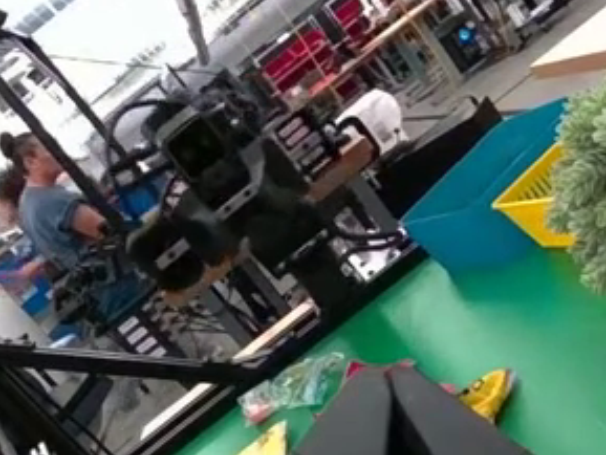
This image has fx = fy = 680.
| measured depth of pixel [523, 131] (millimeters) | 711 |
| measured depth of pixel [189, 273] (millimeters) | 574 |
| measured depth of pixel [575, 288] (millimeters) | 481 |
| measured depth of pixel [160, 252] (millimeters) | 568 |
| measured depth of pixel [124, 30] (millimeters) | 4151 |
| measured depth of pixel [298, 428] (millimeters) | 593 |
